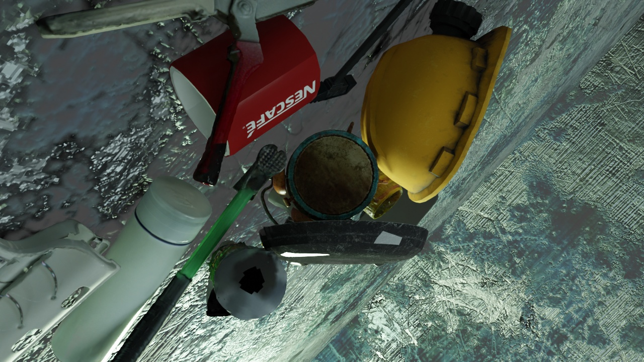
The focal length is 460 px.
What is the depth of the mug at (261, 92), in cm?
40.3
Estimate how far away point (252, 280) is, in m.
0.508
